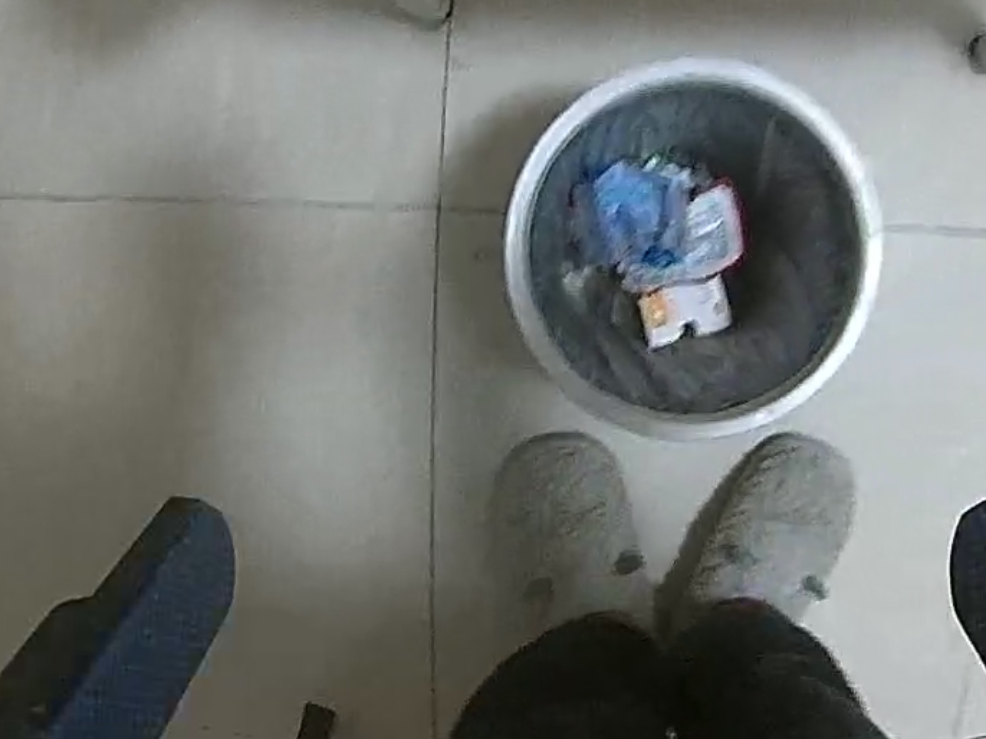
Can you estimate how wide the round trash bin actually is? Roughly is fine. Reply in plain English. It measures about 24 cm.
